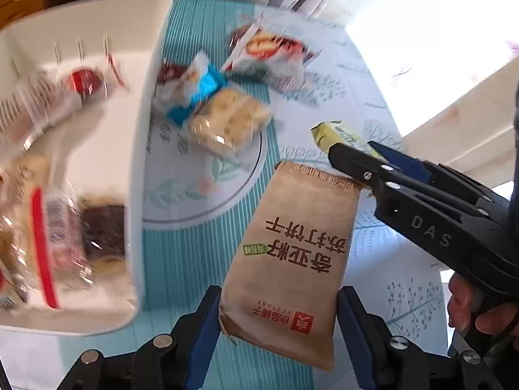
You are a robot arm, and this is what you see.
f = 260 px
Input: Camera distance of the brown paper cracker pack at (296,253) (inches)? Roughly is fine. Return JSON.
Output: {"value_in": 5}
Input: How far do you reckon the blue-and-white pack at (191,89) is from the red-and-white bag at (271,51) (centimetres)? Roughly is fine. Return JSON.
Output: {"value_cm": 11}
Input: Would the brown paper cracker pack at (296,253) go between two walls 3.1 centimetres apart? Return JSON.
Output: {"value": false}
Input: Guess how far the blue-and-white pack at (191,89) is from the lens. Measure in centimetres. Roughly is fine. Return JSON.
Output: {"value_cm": 23}
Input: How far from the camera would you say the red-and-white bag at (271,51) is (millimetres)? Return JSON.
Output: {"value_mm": 252}
